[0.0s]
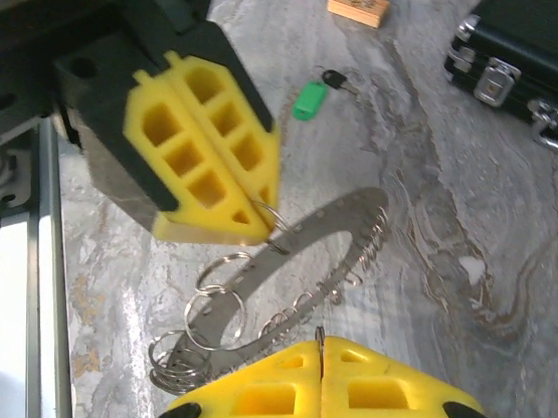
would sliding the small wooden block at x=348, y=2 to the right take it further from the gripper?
Yes.
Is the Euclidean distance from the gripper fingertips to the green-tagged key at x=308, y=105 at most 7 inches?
No.
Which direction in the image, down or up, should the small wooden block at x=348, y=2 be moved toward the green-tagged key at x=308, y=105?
down
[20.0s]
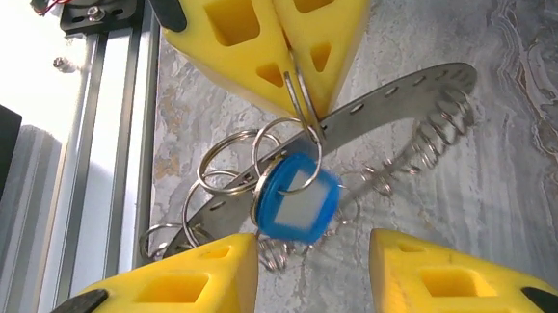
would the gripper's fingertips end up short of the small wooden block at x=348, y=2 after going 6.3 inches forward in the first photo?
Yes.
